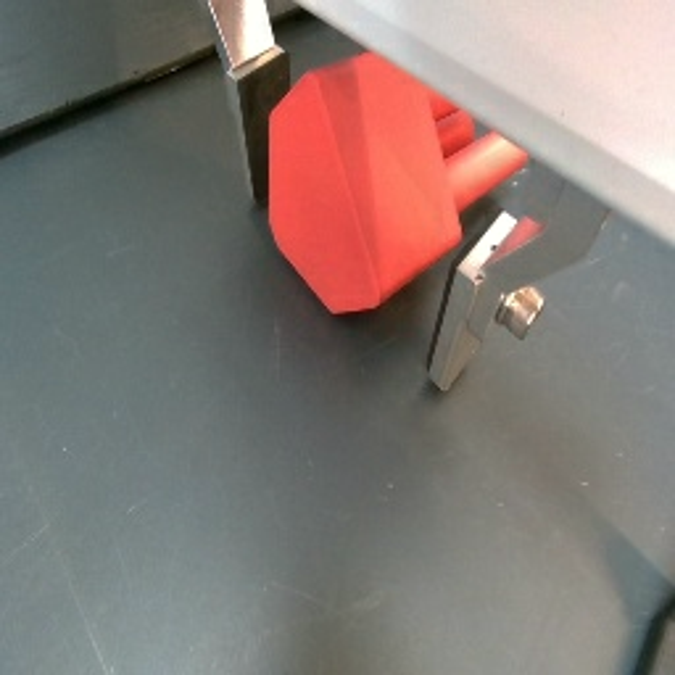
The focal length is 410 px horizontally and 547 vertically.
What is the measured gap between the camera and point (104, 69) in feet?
0.622

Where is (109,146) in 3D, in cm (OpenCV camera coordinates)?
(-9.9, -6.4, 18.3)

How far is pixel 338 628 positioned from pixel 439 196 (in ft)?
0.324

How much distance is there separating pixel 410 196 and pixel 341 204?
0.075 ft

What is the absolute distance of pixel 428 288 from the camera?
154 millimetres

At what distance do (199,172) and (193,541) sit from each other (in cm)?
12.0

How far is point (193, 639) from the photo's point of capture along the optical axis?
0.313 feet

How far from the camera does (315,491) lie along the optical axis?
0.114 meters

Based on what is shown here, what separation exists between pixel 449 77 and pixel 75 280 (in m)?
0.135

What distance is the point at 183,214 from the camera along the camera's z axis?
0.164 metres

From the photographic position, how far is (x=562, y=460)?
4.86 inches

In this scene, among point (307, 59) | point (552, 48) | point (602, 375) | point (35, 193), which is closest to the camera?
point (552, 48)

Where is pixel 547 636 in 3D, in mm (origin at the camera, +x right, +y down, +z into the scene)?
(53, 55, 100)

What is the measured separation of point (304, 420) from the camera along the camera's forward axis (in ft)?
0.408

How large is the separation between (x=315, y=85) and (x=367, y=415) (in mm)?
72

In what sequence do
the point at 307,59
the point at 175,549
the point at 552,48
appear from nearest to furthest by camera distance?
the point at 552,48
the point at 175,549
the point at 307,59

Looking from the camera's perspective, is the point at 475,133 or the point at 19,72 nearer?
the point at 19,72

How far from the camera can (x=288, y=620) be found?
9.9cm

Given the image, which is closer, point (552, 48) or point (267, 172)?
point (552, 48)

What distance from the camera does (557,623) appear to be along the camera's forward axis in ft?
0.334

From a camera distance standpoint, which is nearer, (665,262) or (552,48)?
(552,48)

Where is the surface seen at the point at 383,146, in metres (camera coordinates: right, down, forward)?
(0.016, -0.042, 0.120)

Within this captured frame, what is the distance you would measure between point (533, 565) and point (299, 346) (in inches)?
3.26
